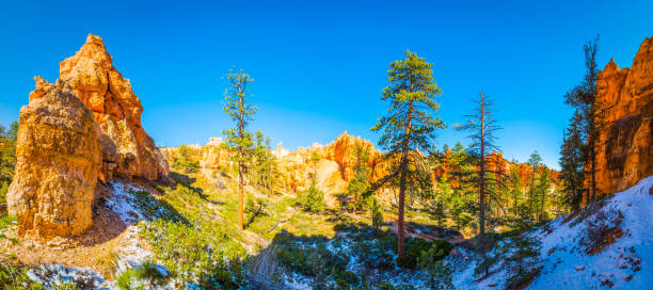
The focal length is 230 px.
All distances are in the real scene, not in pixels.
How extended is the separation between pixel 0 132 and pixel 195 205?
83.1 ft

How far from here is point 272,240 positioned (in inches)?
757

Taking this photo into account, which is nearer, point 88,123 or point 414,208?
point 88,123

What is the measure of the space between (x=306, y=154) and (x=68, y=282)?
63.7 m

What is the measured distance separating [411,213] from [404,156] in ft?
91.3

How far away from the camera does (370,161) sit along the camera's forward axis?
6003 centimetres

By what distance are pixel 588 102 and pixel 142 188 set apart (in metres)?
34.2

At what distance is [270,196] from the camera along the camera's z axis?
44281 millimetres

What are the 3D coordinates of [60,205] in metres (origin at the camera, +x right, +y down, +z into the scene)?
(-8.61, 1.95, 7.45)

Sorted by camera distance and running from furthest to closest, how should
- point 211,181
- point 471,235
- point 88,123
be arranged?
point 211,181
point 471,235
point 88,123

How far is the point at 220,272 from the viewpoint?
332 inches

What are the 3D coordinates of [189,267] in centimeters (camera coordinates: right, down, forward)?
(-484, 431, 812)

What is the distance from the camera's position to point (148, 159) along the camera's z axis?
1939 cm

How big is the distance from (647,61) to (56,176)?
125 feet

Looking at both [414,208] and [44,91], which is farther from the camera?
[414,208]

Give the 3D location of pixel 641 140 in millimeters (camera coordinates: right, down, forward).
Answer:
(20418, -311, 14914)

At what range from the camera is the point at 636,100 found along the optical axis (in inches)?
754

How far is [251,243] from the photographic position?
594 inches

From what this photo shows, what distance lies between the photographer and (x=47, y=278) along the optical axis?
5.66 metres

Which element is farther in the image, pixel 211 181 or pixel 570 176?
pixel 211 181

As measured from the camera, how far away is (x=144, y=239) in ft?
29.4

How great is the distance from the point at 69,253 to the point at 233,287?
16.2ft

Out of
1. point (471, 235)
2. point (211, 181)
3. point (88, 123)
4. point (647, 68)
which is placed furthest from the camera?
point (211, 181)
